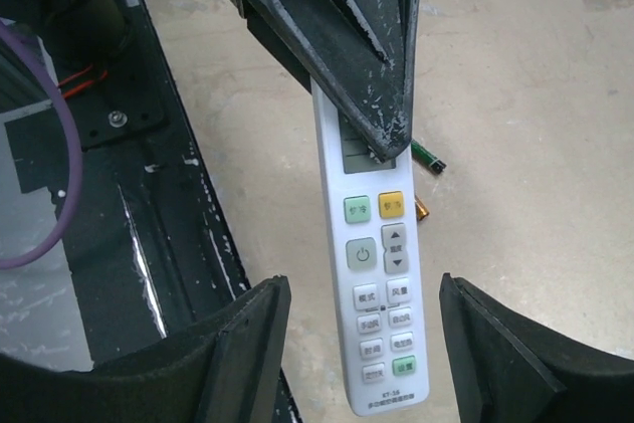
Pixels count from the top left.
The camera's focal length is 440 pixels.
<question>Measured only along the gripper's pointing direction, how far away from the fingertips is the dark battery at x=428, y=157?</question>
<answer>Roughly 190 mm.</answer>
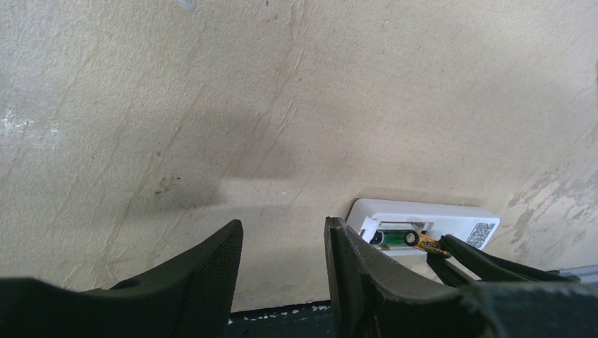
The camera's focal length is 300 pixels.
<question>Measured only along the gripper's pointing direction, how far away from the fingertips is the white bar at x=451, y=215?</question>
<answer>Roughly 44 mm.</answer>
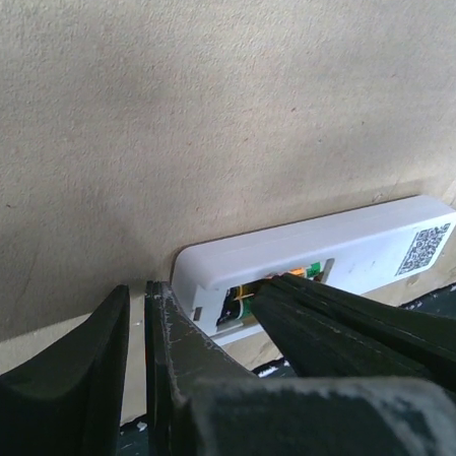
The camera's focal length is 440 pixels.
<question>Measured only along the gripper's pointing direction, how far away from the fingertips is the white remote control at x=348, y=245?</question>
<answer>Roughly 23 mm.</answer>
